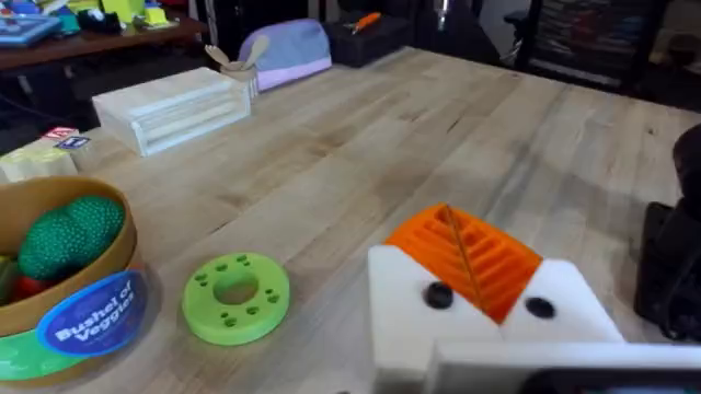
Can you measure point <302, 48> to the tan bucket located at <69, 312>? 25.7 inches
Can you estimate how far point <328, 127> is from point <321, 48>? 10.8 inches
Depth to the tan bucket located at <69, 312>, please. 9.7 inches
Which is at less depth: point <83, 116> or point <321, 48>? point <321, 48>
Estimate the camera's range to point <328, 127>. 24.9 inches
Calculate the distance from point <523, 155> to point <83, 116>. 59.0 inches
